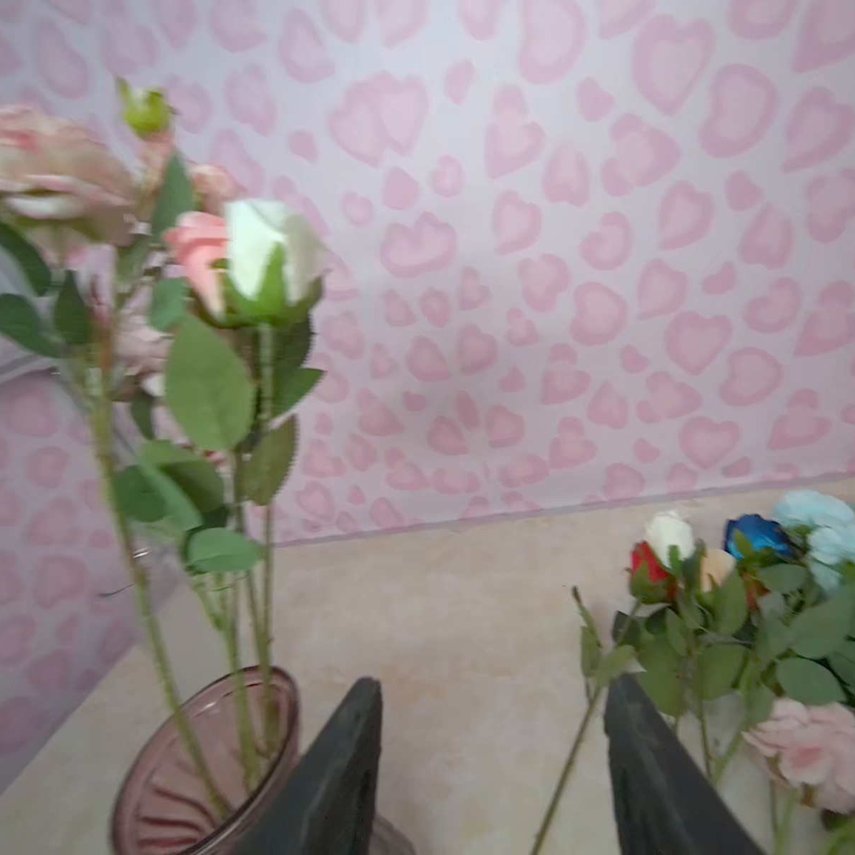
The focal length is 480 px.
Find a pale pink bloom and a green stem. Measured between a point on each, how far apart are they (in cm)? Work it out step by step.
Pale pink bloom: pixel (814, 740), depth ≈ 31.3 cm
Green stem: pixel (581, 728), depth ≈ 41.7 cm
Offset in the image plane ≈ 14.3 cm
Depth offset = 41.7 - 31.3 = 10.4 cm
Total distance = sqrt(offset in the image plane^2 + depth offset^2) = sqrt(14.3^2 + 10.4^2) = 17.7 cm
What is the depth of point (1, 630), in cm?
64.0
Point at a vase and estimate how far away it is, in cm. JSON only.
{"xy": [163, 821], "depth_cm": 25.0}
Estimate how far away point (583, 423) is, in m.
0.64
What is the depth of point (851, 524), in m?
0.43
